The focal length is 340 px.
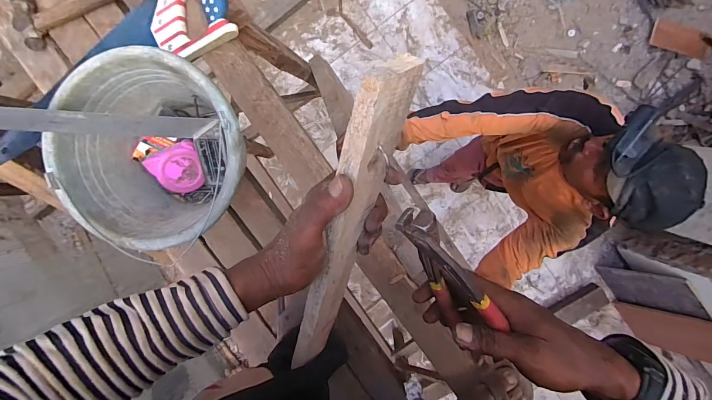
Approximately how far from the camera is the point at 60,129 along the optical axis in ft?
1.382

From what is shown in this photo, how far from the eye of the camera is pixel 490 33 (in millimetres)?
1918

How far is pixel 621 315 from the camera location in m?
1.893

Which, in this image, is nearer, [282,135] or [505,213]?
[282,135]

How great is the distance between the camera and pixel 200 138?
18.12 inches

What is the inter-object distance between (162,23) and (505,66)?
1.850 m

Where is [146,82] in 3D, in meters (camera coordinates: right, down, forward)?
(-0.288, -0.162, 0.471)

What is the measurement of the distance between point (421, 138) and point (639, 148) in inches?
15.04

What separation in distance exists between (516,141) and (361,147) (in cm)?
93.3

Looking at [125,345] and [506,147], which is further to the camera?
[506,147]

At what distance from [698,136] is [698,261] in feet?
2.764

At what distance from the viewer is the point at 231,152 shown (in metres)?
0.418

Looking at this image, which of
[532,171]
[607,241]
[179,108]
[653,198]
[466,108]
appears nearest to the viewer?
[179,108]

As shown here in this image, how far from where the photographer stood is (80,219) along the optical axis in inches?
16.62

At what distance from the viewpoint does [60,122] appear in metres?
0.417

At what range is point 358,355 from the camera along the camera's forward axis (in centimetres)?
59.5

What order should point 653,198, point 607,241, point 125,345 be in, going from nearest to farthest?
point 125,345 → point 653,198 → point 607,241

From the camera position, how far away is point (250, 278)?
0.897ft

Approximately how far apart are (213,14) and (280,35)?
159.6cm

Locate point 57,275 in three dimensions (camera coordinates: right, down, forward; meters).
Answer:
(-1.536, 0.388, 1.760)

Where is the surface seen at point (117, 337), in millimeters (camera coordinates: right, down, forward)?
(-167, 96, 239)

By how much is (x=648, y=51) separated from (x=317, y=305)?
2.417m

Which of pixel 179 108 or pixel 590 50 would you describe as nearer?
pixel 179 108
